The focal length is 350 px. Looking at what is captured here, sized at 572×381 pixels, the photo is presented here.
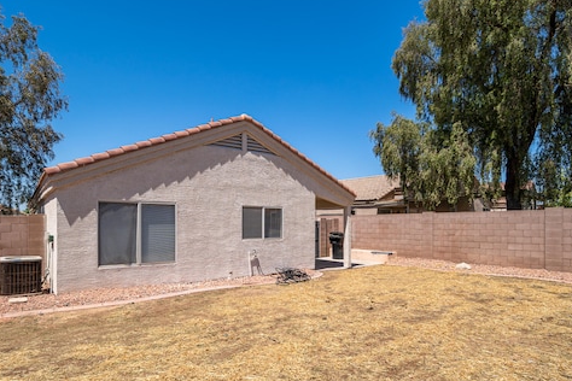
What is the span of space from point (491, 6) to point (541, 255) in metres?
11.7

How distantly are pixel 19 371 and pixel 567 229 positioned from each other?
15396 millimetres

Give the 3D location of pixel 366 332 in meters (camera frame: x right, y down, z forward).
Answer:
(1.33, 2.39, 5.85)

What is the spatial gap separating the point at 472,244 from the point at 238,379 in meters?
13.5

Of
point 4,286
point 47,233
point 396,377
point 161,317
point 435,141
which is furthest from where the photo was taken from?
point 435,141

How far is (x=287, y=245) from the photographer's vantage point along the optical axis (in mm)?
12073

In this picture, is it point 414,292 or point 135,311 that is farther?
point 414,292

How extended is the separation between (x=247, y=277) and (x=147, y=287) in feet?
10.3

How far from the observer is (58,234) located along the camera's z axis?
7.71 m

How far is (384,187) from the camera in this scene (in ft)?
99.4

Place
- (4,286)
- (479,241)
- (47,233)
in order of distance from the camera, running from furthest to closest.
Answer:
(479,241) > (47,233) > (4,286)

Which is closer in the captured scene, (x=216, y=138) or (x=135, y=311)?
(x=135, y=311)

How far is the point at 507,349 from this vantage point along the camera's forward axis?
5232 millimetres

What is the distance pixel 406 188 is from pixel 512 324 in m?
17.2

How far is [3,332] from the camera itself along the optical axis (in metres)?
5.48

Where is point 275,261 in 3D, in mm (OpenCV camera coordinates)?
(-379, 2398, 11679)

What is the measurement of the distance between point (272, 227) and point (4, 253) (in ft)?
25.6

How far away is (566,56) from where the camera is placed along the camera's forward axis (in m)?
16.7

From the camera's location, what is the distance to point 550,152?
1833cm

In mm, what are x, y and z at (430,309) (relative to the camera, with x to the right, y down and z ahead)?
(3018, 2534, 7508)

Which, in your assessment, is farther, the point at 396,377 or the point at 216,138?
the point at 216,138

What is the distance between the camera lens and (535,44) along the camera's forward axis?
17730mm

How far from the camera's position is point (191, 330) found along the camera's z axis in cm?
564
